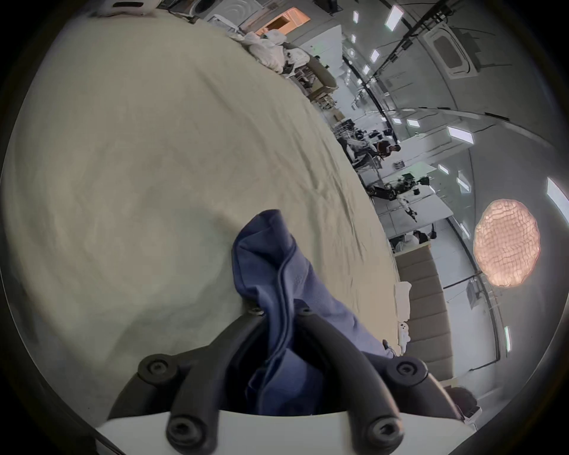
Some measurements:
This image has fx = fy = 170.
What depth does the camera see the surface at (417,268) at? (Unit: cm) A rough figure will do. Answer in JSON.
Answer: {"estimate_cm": 108}
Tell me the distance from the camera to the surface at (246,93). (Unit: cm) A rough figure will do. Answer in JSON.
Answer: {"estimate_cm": 21}
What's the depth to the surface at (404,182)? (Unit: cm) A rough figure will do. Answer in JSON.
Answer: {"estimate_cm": 236}
